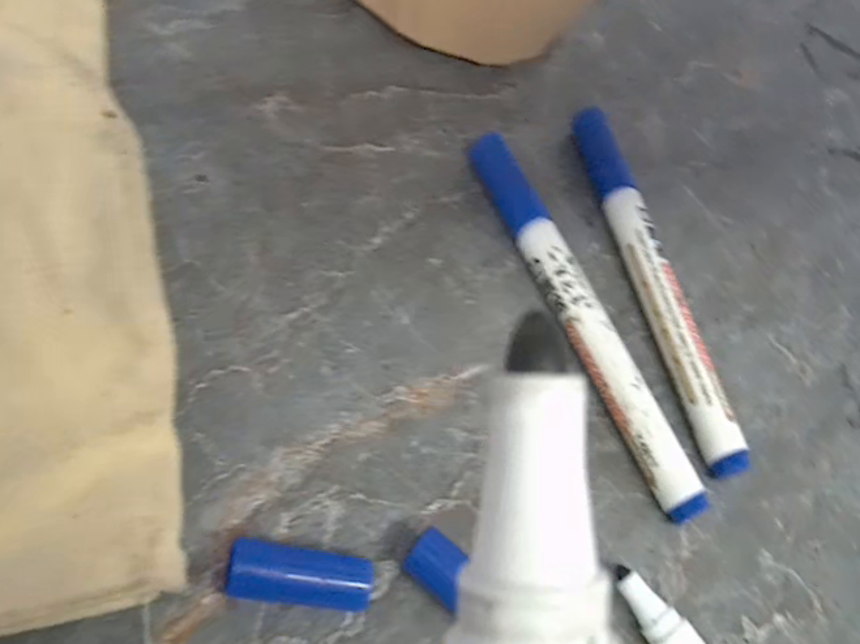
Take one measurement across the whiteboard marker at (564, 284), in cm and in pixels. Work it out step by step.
True size ≈ 13.6 cm
Opposite edges: (483, 138), (693, 516)
Apparent size = √((693 - 483)² + (516 - 138)²) = 432 px
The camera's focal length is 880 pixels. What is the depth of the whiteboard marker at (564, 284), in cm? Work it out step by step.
Depth = focal length · true size / apparent size = 880 · 13.6 / 432 = 27.7 cm
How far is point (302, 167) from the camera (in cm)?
27.3
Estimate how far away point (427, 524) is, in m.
0.24
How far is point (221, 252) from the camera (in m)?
0.25
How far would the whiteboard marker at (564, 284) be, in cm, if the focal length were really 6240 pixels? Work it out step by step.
Depth = focal length · true size / apparent size = 6240 · 13.6 / 432 = 196.4 cm
